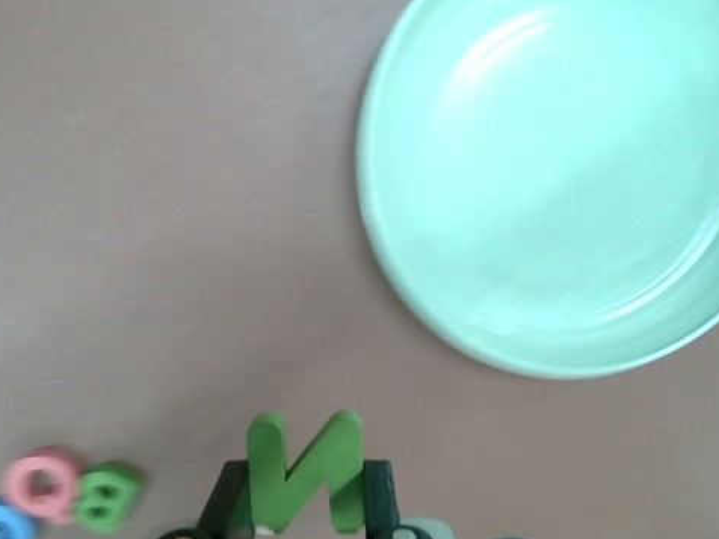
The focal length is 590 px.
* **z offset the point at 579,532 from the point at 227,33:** 0.057 metres.
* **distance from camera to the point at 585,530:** 0.311 metres.
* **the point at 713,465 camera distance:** 0.312 metres.
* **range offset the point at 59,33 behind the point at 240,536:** 0.110 metres.
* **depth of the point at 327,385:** 0.284 metres.
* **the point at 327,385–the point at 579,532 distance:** 0.160 metres.
